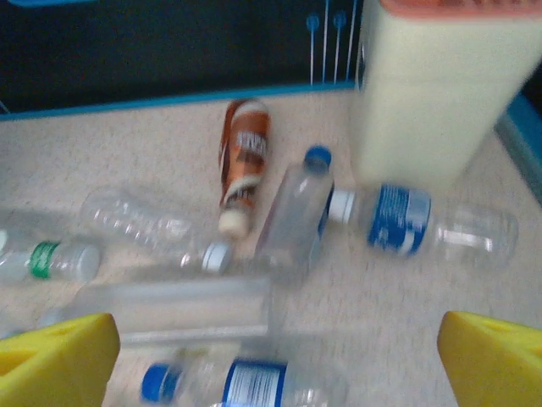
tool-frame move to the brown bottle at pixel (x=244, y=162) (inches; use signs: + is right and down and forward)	[-1.3, 1.7, 10.8]
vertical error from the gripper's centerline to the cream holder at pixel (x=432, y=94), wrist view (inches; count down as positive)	-1.4
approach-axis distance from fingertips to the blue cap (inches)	11.2
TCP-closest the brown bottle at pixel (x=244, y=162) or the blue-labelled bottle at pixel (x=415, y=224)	blue-labelled bottle
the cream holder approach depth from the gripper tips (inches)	8.2
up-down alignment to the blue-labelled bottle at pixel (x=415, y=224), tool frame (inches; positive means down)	2.7
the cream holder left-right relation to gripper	right
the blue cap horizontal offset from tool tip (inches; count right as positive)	1.9
